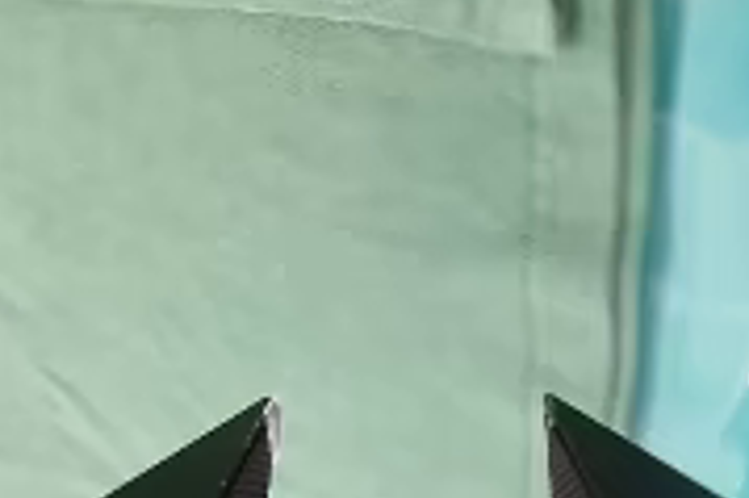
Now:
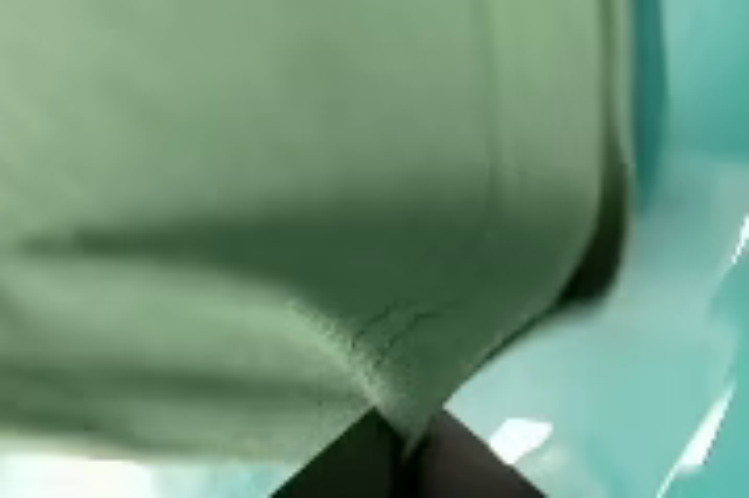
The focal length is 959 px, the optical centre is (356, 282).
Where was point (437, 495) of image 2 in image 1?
on the gripper
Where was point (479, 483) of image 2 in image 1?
on the gripper
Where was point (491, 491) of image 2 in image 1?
on the gripper
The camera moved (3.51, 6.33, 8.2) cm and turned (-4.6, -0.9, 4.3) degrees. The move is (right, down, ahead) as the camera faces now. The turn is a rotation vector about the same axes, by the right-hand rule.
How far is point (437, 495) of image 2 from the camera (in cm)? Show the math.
Match in image 1: it moves with the camera, so can't triangulate
Depth by eye ~ 12.7 cm
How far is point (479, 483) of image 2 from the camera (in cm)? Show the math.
Match in image 1: it moves with the camera, so can't triangulate
Depth by eye ~ 12.8 cm
